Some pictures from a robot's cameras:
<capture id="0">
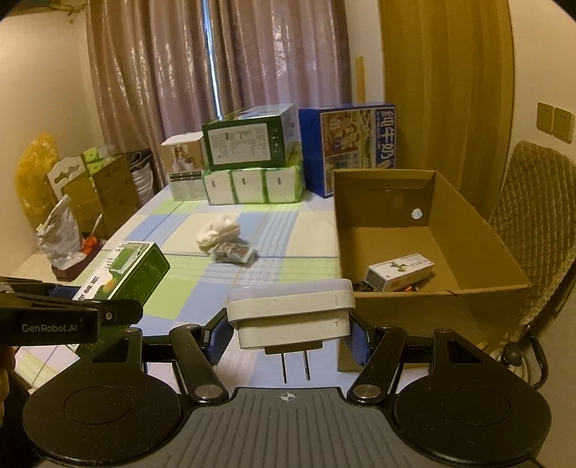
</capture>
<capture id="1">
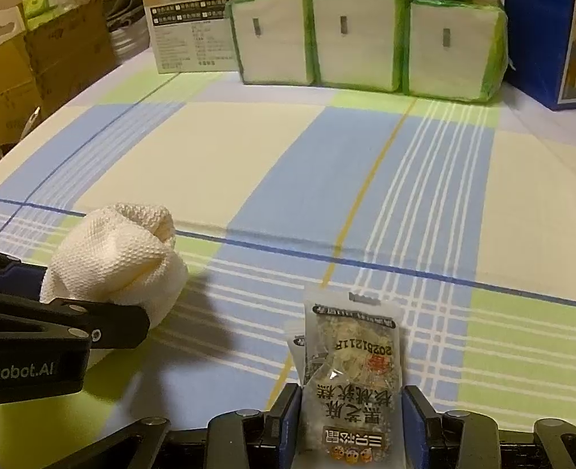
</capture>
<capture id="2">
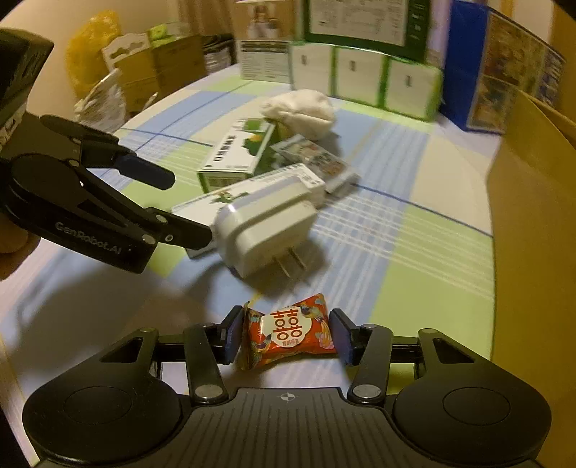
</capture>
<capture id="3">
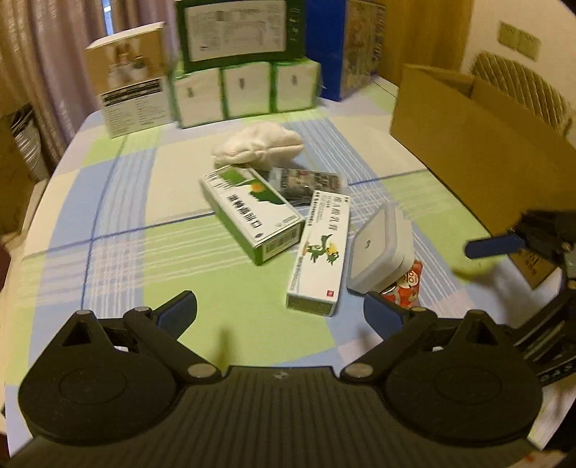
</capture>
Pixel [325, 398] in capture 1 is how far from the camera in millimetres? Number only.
128
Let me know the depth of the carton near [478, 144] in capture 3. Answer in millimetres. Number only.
245
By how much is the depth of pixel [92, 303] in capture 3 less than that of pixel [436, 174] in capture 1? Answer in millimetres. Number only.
68
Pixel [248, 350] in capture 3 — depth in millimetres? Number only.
188
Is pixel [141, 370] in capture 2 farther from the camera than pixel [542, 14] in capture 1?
No
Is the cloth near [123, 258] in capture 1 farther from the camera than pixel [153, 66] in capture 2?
No
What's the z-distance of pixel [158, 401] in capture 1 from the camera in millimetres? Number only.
176
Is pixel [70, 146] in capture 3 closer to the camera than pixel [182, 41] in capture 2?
Yes
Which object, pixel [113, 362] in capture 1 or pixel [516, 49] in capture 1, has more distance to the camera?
pixel [516, 49] in capture 1
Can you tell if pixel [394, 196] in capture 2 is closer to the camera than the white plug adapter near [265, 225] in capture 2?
No
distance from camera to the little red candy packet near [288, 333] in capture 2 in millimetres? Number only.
132
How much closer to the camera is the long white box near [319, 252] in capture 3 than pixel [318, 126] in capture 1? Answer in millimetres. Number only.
118
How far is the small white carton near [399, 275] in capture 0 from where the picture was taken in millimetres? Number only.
349
